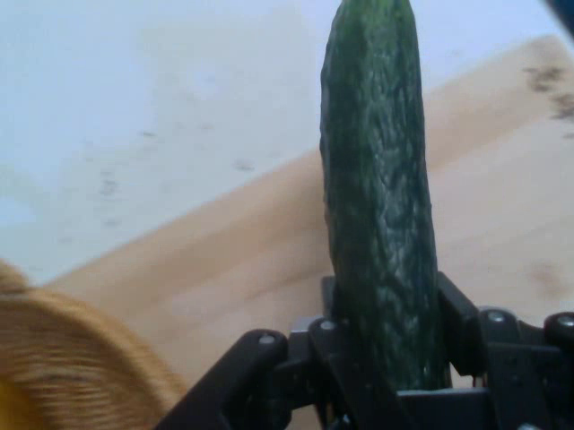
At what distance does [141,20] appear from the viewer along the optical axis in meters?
0.39

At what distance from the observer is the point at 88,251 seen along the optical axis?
0.36m

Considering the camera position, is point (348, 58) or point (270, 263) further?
point (270, 263)

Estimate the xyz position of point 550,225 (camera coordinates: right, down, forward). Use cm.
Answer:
(14.6, 0.6, 30.4)

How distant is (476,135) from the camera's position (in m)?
0.32

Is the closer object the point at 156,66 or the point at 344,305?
the point at 344,305

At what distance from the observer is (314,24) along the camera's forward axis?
36.7 centimetres

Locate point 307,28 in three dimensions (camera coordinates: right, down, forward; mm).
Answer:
(13, -126, 367)

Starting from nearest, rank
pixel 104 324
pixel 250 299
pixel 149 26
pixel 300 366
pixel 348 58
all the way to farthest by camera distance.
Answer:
pixel 300 366, pixel 348 58, pixel 104 324, pixel 250 299, pixel 149 26

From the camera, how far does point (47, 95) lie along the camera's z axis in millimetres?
395

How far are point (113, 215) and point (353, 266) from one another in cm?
24.5

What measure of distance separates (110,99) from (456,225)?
0.25 m

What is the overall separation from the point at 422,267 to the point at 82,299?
25.8 cm

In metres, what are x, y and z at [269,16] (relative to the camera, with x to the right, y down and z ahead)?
(-0.012, -0.136, 0.374)

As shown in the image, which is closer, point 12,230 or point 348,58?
point 348,58

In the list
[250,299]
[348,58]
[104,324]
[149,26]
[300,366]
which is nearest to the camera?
[300,366]

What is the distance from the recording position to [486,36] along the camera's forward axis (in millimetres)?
339

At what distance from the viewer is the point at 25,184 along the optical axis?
0.38 metres

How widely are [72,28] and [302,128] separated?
0.20 m

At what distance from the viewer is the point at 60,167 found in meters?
0.38

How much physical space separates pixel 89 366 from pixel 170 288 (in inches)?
2.78

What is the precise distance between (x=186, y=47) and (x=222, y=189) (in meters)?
0.11

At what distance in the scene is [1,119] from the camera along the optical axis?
39.8 centimetres
